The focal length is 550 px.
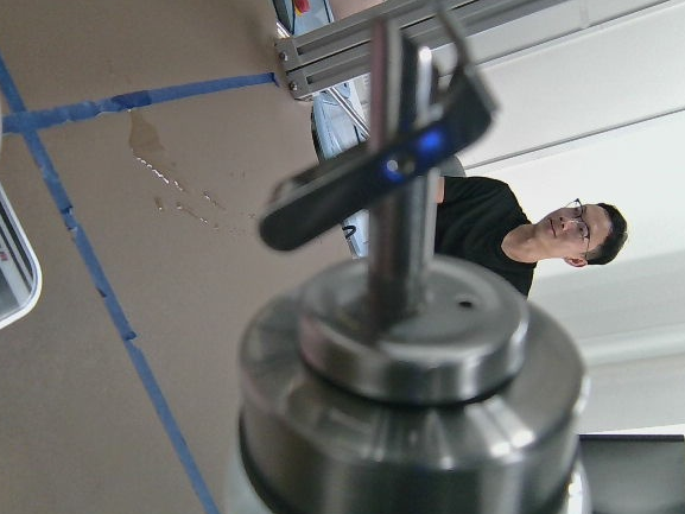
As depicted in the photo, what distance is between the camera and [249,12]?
575mm

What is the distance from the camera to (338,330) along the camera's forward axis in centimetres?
13.2

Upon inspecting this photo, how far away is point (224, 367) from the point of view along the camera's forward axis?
398mm

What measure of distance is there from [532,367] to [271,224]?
0.075 metres

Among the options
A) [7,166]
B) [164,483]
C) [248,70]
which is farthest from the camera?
[248,70]

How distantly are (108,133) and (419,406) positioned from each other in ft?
0.951

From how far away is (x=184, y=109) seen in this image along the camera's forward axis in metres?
0.423

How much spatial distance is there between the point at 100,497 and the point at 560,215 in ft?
5.408

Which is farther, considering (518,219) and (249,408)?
(518,219)

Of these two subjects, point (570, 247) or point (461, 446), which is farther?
point (570, 247)

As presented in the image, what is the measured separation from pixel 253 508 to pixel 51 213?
0.214 m

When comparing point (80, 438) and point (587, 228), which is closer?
point (80, 438)

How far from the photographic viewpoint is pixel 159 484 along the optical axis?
313 millimetres

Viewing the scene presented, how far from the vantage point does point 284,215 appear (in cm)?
13.8

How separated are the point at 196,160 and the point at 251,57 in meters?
0.183

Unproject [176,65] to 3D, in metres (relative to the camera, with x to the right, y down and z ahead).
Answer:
(-0.129, -0.148, 0.425)

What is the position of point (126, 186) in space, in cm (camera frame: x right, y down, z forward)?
(-13.6, -4.4, 34.3)

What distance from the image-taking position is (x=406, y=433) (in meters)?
0.120

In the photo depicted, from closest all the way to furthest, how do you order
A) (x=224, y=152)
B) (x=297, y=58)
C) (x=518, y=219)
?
(x=224, y=152) → (x=297, y=58) → (x=518, y=219)

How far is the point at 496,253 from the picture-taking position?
1.809 meters

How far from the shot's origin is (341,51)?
0.589 m

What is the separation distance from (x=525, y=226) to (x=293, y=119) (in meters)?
1.356

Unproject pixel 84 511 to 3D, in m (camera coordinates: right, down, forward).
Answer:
(-0.126, 0.124, 0.264)
